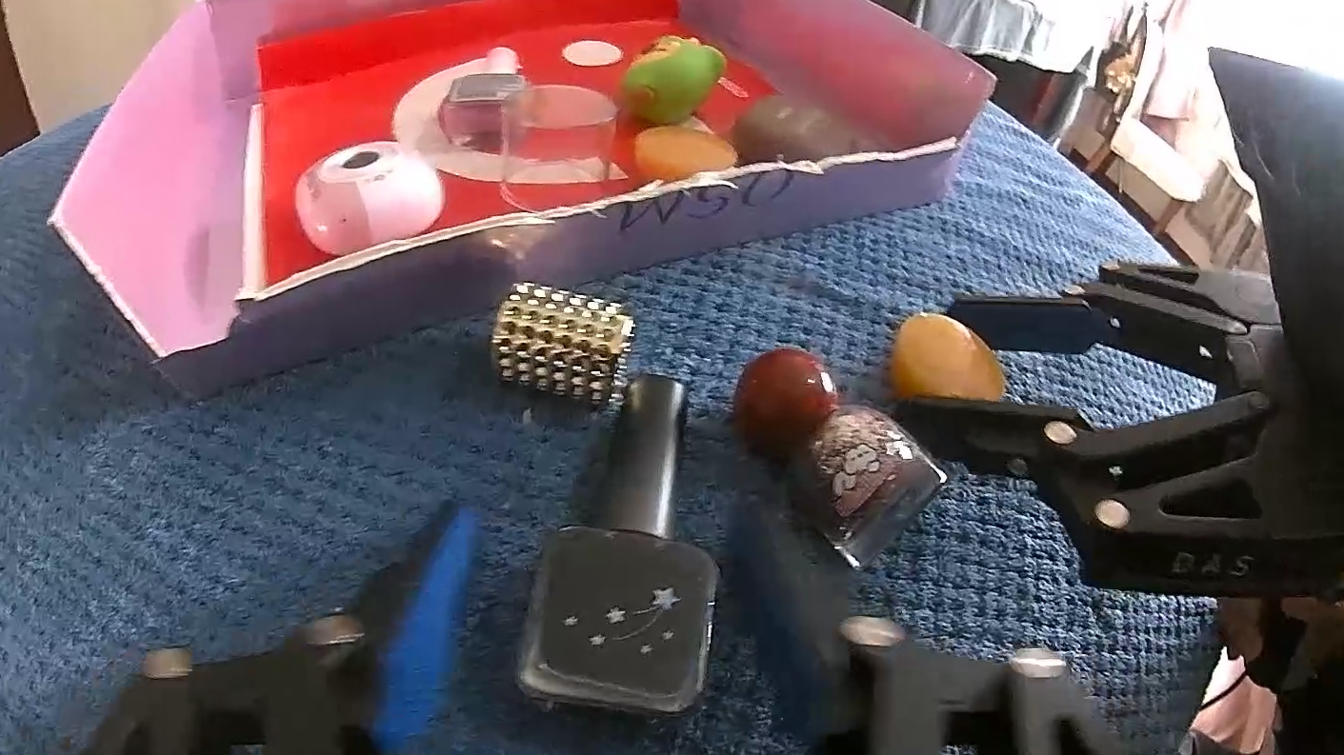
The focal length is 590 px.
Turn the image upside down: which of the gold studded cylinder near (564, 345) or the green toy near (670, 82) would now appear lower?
The green toy.

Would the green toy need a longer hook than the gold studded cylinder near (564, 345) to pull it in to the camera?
Yes.

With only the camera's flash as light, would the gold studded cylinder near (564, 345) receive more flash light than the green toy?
Yes.

